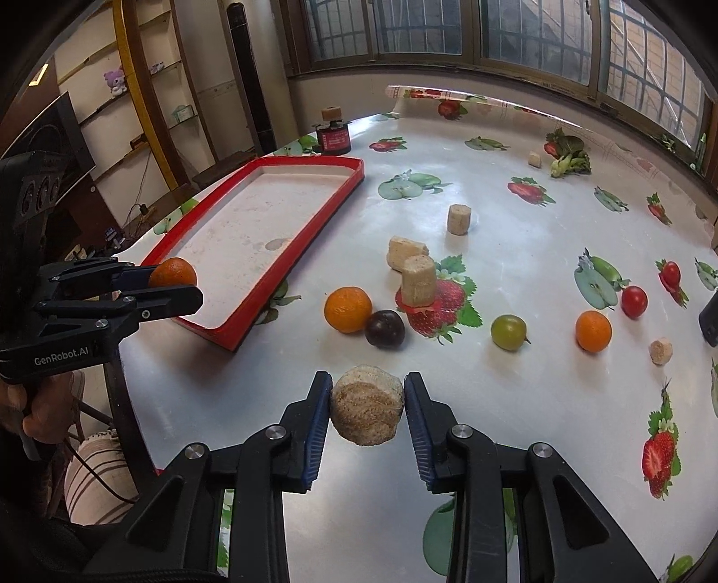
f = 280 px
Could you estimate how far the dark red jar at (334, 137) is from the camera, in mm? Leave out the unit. 411
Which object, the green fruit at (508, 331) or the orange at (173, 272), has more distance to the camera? green fruit
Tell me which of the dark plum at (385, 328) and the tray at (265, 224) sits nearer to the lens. dark plum
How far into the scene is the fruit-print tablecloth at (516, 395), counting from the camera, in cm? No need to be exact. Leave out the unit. 17
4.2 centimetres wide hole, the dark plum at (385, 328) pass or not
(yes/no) Yes.
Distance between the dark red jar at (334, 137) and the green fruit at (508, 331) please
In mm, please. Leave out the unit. 420
